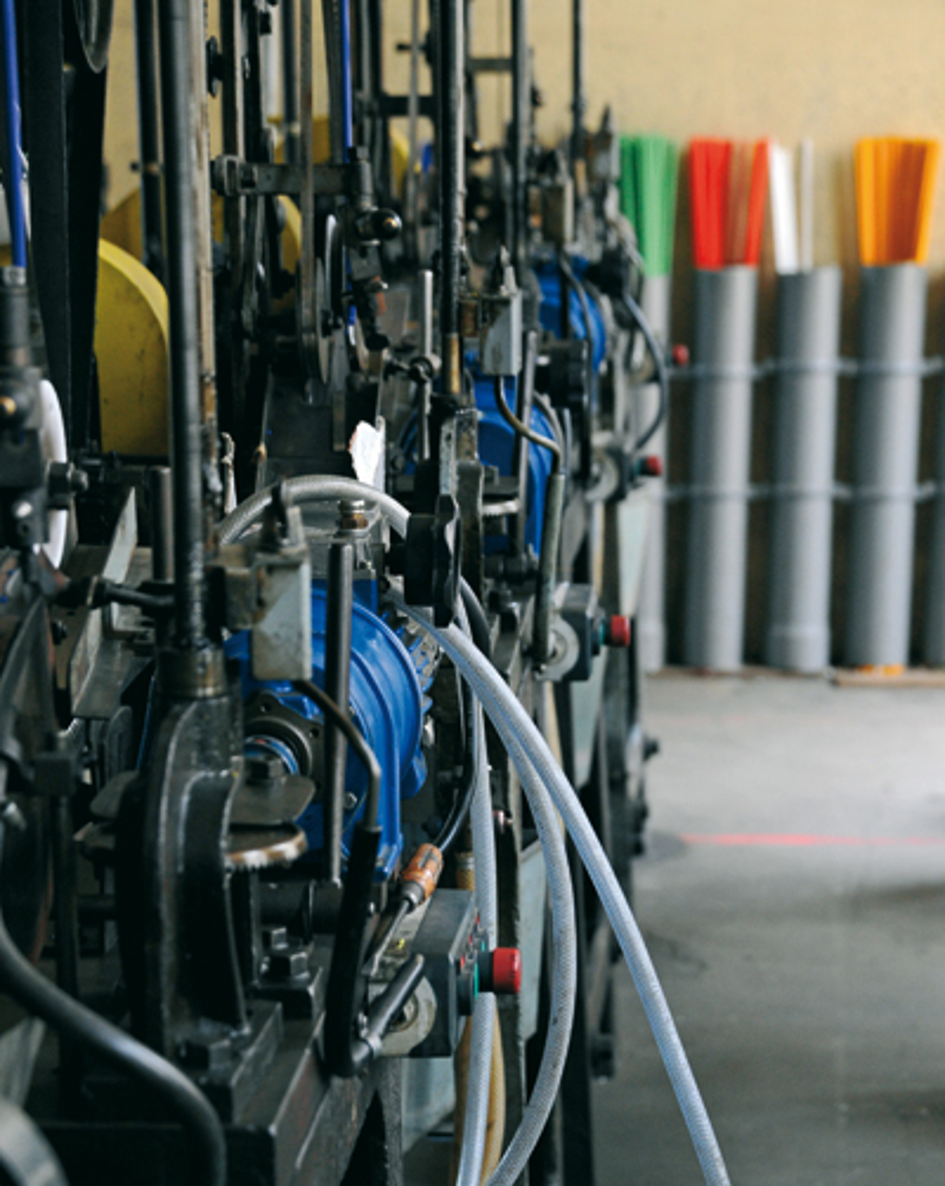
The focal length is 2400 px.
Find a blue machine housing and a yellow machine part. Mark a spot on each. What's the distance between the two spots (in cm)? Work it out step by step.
Blue machine housing: at (372, 714), depth ≈ 221.0 cm
Yellow machine part: at (131, 355), depth ≈ 268.1 cm
Offset across the image ≈ 47.4 cm
Depth offset = 268.1 - 221.0 = 47.1 cm
Total distance = √(offset across the image² + depth offset²) = √(47.4² + 47.1²) = 66.8 cm
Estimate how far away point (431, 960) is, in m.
2.139
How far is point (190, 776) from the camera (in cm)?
195.1
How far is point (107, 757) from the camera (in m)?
2.226
